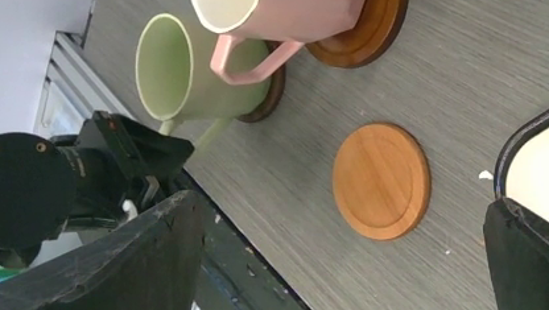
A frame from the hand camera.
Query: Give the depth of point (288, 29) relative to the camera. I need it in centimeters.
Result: 39.3 centimeters.
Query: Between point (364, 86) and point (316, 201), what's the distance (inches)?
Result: 4.3 inches.
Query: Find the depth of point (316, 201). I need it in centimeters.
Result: 49.1 centimeters.
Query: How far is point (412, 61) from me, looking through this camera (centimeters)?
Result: 41.1 centimeters.
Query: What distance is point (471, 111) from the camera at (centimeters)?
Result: 37.6 centimeters.
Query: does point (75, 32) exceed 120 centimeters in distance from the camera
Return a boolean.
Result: False
